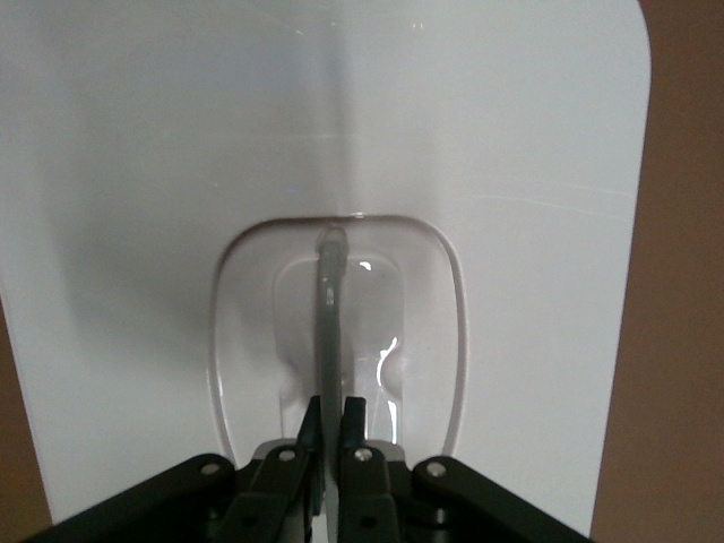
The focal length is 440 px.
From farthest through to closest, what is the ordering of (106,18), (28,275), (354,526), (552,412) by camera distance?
1. (552,412)
2. (28,275)
3. (106,18)
4. (354,526)

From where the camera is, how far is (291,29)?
0.543ft

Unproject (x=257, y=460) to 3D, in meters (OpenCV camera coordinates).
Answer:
(-0.030, 0.052, 0.123)

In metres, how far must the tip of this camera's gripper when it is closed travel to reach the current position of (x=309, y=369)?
0.041

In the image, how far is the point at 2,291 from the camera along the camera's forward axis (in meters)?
0.190

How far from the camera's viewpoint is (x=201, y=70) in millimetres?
171

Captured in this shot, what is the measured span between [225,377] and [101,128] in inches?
4.62

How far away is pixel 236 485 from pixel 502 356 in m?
0.143

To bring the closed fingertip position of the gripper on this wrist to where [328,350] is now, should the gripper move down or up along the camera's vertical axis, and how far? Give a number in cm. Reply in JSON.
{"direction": "up", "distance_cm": 3.5}

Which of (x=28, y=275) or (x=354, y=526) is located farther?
(x=28, y=275)

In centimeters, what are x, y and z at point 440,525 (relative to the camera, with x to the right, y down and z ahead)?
(1.8, 6.1, 10.7)

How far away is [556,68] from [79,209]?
205mm

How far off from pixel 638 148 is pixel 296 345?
171mm

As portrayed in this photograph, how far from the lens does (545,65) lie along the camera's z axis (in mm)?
175

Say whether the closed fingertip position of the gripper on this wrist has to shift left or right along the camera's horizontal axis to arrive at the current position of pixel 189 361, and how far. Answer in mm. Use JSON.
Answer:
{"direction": "left", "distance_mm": 69}

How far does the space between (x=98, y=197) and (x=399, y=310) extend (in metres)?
0.137

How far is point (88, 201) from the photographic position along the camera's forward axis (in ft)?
0.600

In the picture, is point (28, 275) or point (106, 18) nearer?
point (106, 18)

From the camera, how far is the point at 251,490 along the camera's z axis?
0.327 feet

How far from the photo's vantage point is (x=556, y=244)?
0.198 metres

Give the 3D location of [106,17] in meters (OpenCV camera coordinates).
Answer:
(-0.097, -0.097, 0.163)

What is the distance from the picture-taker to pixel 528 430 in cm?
22.6

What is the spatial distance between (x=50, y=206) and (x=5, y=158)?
0.078 ft

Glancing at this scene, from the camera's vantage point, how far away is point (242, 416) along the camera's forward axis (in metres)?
0.204

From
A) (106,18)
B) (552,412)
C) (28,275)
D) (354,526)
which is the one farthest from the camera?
(552,412)

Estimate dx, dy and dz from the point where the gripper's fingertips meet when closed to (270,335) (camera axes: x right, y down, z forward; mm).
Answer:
(-32, -36, 30)

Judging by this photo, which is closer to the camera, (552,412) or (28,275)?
(28,275)
